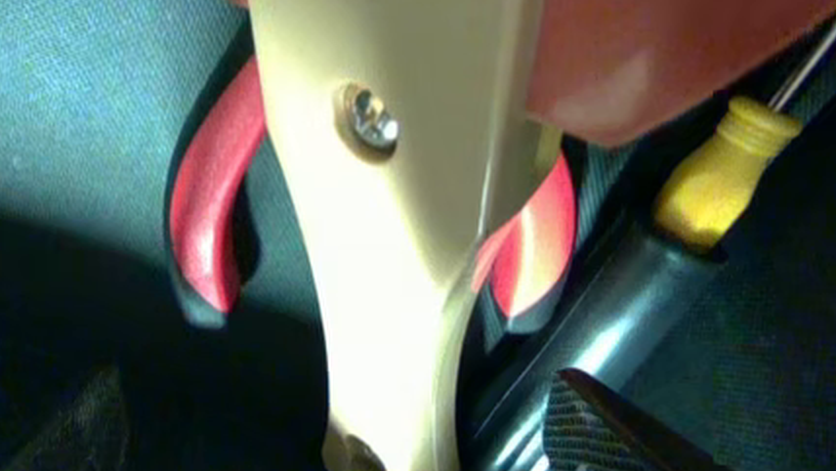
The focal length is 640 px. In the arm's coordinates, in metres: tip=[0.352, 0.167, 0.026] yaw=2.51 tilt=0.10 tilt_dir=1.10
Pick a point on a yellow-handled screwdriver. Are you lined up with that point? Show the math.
Yellow-handled screwdriver: at (710, 190)
Where the gripper would land: (330, 364)
Error right in the picture ≈ 0.063 m
Error up in the picture ≈ 0.026 m
Picture right, in the arm's axes = (cos(yaw), sin(yaw)) = (cos(2.51), sin(2.51)) = (-0.807, 0.590)
Picture up, in the arm's axes = (-sin(yaw), cos(yaw)) = (-0.590, -0.807)
Move = error right * picture right + error up * picture up = 0.063 * (-0.807, 0.590) + 0.026 * (-0.590, -0.807) = (-0.066, 0.016) m
Goal = tip + move = (0.352, 0.167) + (-0.066, 0.016) = (0.286, 0.183) m
Length of the move = sqrt((-0.066)^2 + 0.016^2) = 0.068 m
Lined up (within 0.02 m)? 0.068 >= 0.02, so no
